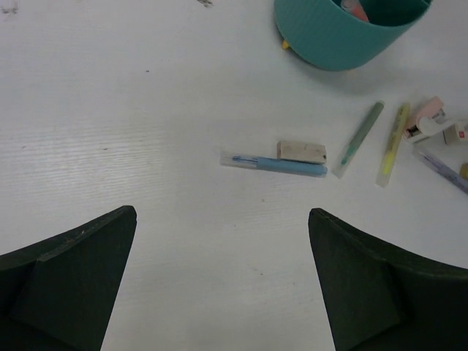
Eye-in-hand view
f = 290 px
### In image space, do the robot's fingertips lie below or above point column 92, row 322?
Above

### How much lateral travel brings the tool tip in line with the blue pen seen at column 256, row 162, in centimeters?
3.1 cm to the right

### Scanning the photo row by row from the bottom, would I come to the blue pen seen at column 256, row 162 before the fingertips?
No

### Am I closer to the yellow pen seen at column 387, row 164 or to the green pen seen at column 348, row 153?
The green pen

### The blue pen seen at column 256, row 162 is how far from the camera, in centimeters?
About 29.6 cm

